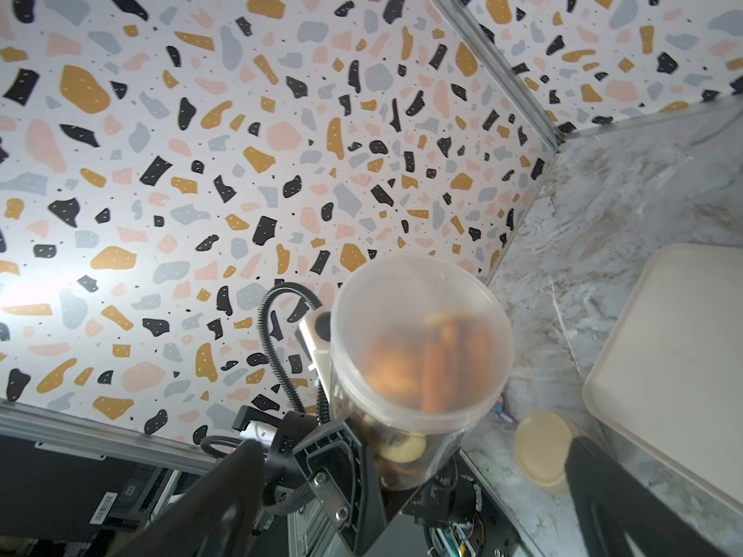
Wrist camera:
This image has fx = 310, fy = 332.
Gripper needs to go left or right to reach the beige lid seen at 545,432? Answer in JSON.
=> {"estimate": "right"}
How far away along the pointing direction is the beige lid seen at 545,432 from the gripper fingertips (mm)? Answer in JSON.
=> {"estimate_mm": 198}
